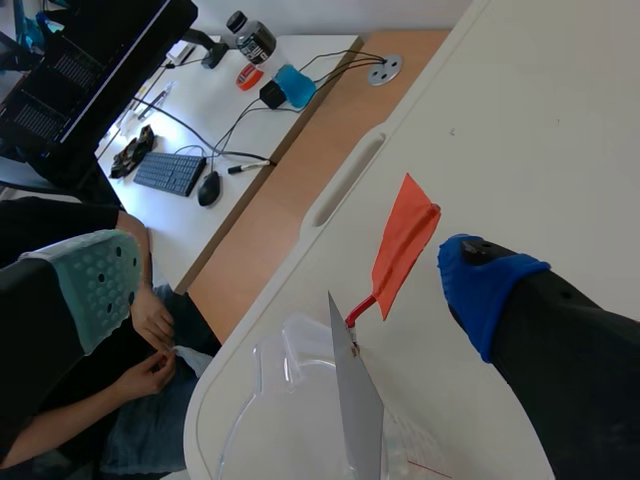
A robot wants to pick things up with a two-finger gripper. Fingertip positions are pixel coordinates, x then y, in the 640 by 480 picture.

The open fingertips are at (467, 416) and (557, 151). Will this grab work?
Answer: No

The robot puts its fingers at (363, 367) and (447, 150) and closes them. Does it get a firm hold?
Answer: Yes

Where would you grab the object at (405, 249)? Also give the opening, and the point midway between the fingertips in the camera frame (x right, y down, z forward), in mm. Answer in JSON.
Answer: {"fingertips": [[351, 271], [509, 226]], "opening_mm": 57, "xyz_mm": [33, 4, 134]}

